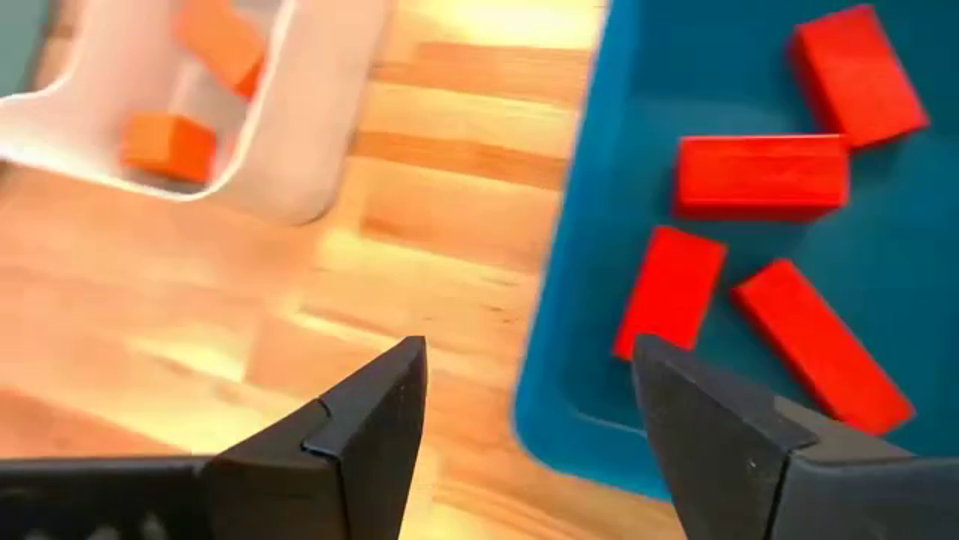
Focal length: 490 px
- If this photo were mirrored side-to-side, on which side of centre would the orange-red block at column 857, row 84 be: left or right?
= left
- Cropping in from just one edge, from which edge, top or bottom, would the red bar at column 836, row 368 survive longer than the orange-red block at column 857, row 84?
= top
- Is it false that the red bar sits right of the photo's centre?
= no
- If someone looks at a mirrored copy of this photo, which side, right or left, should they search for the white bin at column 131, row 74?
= right
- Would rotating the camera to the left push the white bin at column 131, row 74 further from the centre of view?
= no
